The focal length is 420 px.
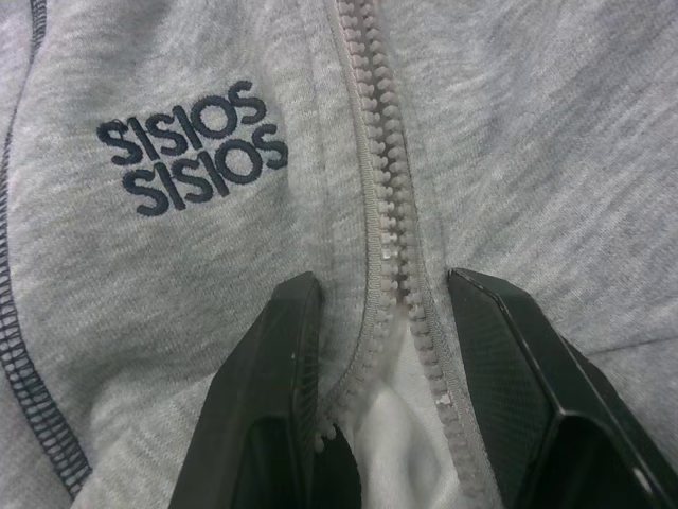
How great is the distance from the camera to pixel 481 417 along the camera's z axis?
3.31 inches

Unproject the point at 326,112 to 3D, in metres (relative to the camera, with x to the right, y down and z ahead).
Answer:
(-0.003, -0.036, 0.104)

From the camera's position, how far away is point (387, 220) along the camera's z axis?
103mm

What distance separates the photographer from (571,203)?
104 millimetres

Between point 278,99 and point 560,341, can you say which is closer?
point 560,341

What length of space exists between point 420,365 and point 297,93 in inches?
2.92

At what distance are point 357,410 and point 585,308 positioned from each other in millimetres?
58

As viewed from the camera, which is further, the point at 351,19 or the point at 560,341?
the point at 351,19

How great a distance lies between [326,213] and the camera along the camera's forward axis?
10.2cm

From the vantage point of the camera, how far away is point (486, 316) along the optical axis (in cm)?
8.2

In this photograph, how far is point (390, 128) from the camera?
106 mm

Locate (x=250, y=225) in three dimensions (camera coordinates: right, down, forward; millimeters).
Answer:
(-22, -7, 103)

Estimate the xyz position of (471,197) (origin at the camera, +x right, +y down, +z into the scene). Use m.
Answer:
(0.034, -0.015, 0.108)

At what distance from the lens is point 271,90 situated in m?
0.106

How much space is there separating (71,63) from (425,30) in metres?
0.091

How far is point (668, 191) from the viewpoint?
9.9 centimetres

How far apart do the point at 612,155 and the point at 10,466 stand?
0.510 feet

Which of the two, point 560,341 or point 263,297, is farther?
point 263,297

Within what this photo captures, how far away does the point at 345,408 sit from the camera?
9.6 cm

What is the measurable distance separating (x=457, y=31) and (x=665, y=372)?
99 mm

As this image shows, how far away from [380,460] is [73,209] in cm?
8.8
